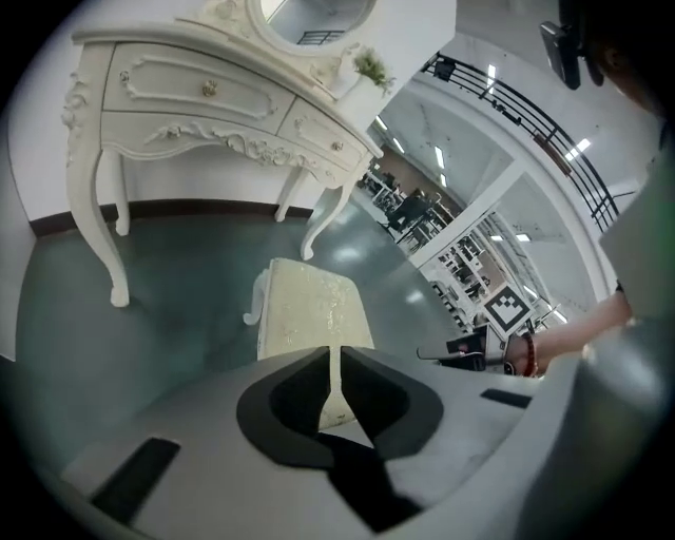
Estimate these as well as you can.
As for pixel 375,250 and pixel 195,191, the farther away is pixel 375,250.
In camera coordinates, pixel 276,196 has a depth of 103.5 centimetres.
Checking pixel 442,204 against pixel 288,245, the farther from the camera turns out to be pixel 442,204.
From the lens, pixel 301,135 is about 37.3 centimetres away.
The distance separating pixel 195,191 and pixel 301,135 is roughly 69.6 centimetres.
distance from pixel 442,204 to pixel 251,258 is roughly 733.6 centimetres
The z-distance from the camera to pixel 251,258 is 80.4 centimetres.
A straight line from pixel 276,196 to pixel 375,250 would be 133.3 centimetres long.
